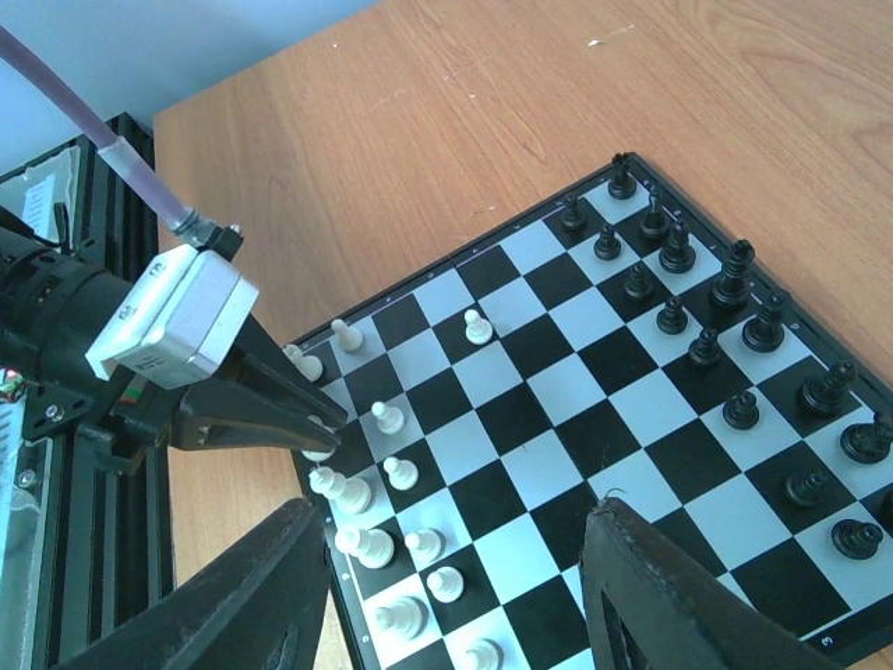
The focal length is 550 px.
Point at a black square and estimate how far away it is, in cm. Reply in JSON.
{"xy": [689, 457], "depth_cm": 26.1}
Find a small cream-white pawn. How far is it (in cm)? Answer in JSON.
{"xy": [388, 418], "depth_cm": 30.5}
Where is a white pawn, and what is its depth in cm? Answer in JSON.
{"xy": [352, 494], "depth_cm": 28.7}
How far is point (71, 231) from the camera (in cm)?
53.5
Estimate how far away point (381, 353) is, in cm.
34.2
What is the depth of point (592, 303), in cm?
31.5
